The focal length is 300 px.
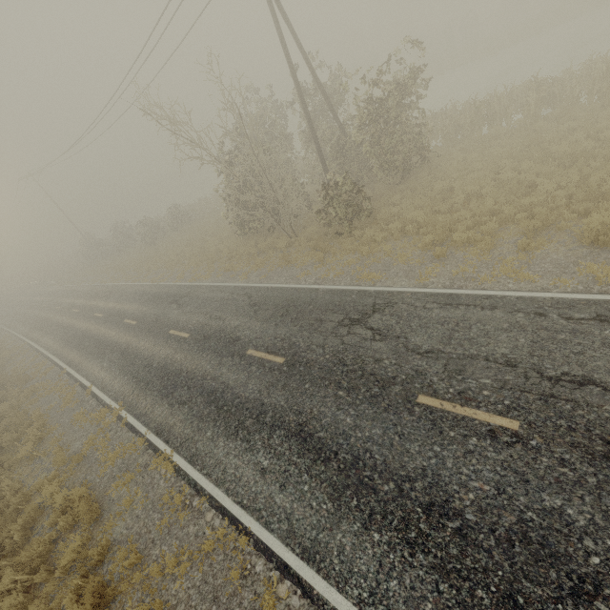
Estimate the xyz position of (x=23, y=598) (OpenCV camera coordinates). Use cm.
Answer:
(-653, 679, 707)

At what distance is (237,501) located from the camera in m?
6.52

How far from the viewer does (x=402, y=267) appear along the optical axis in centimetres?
1077

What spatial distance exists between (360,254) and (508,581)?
34.2 feet

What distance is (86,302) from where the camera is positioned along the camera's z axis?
1009 inches

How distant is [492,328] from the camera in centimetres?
703

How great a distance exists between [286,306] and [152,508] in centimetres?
712

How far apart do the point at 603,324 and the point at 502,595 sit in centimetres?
519

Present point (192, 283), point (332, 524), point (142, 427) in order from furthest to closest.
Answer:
1. point (192, 283)
2. point (142, 427)
3. point (332, 524)

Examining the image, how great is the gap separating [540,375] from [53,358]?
23.7 m

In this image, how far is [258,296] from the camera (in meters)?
13.2

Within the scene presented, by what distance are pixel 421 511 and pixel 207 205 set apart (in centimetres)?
3457

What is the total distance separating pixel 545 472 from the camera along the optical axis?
4641 mm

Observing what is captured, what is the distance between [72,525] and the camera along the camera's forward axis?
321 inches

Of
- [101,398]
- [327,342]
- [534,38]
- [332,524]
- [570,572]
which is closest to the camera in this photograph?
[570,572]

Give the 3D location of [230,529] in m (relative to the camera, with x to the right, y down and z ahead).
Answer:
(-1.54, 4.61, 6.27)

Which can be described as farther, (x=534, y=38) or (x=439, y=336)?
(x=534, y=38)

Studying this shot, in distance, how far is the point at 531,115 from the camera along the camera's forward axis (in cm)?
1495

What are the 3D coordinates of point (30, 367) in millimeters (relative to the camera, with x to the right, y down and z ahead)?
(-17876, 4059, 19828)

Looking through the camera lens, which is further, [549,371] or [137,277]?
[137,277]

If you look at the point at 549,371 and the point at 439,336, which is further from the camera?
the point at 439,336
